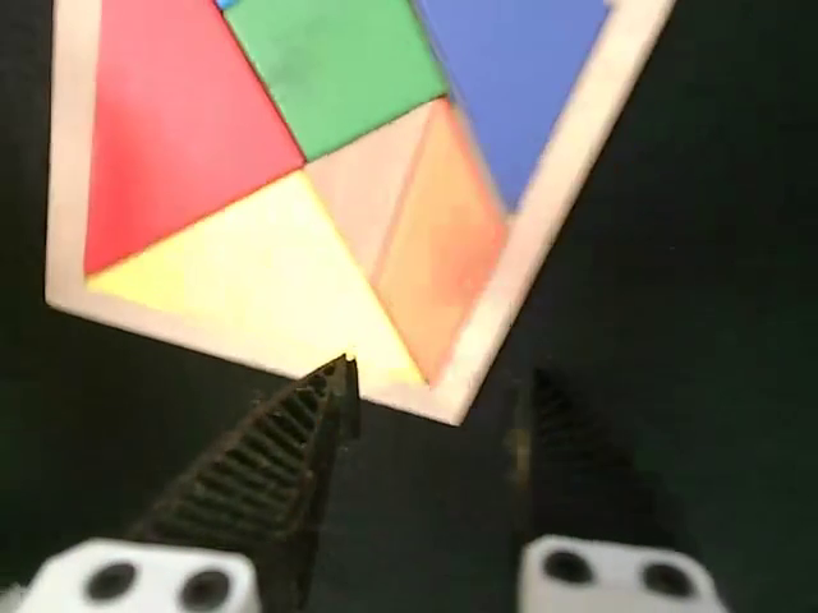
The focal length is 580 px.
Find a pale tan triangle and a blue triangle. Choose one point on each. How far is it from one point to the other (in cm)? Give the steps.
Pale tan triangle: at (359, 179), depth ≈ 14.8 cm
Blue triangle: at (513, 56), depth ≈ 13.4 cm
Offset across the image ≈ 4.4 cm
Depth offset = 14.8 - 13.4 = 1.4 cm
Distance = sqrt(offset across the image^2 + depth offset^2) = sqrt(4.4^2 + 1.4^2) = 4.6 cm
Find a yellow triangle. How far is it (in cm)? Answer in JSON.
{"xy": [265, 268], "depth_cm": 15.9}
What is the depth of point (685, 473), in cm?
19.0
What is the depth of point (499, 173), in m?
0.146
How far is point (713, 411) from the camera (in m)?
0.179
